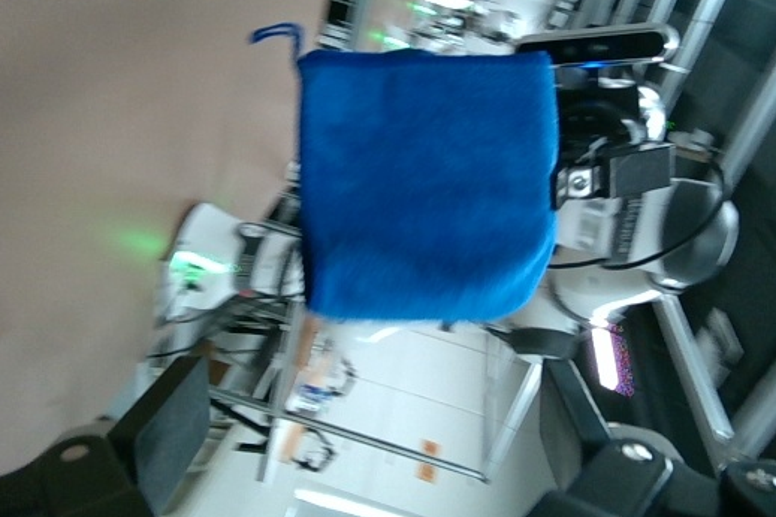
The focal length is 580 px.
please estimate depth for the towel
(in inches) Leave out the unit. 8
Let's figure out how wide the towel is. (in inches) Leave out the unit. 4
